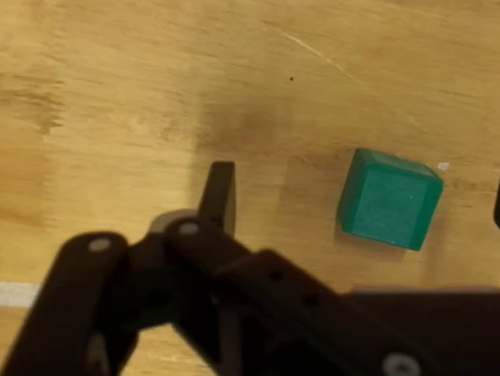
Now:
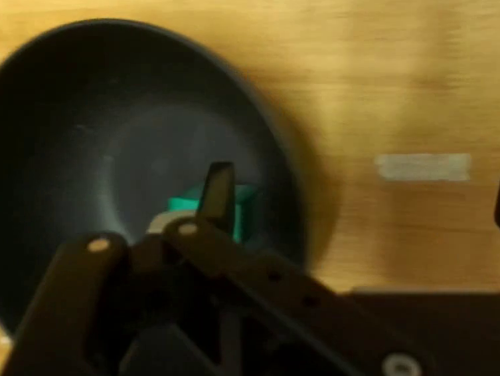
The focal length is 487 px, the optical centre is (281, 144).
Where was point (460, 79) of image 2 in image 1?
[55, 220]
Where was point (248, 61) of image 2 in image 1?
out of view
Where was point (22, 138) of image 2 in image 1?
out of view
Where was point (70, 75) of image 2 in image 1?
out of view
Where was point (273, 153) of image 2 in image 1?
out of view
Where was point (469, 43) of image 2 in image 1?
[62, 189]
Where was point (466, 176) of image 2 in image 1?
hidden
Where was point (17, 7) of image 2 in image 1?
out of view
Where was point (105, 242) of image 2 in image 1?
on the gripper
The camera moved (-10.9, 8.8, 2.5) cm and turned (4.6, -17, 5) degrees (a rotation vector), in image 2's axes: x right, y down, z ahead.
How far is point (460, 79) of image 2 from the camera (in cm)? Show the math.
Match in image 1: (55, 220)
Lens distortion: small
Corrected for the turn = (55, 220) rotated by (-4.6, 17, -5) degrees = (220, 265)
Shift in x = 220 - 460 = -240 px
Pixels from centre = 220 - 281 = -61 px
Depth = (focal length * move right - pixels from centre * move ahead) / shift = (487 * (-10.9) - (-61) * 2.5) / (-240) = (-5308.3 - (-152.5)) / (-240) = -5155.8 / (-240) = 21.5 cm
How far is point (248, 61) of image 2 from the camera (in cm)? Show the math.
Match in image 1: out of view, so can't triangulate
Estimated depth: about 24.1 cm
